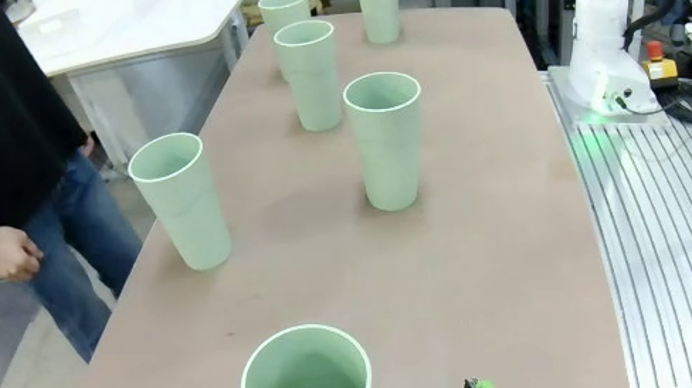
<question>How about the tall mint-green tapered plastic cup @ (172, 155), does it exceed 5 cm across?</question>
<answer>Yes.</answer>
<question>What would the tall mint-green tapered plastic cup @ (172, 155) measure tip to tip? Give it in centimeters.</question>
<answer>17.6 cm.</answer>
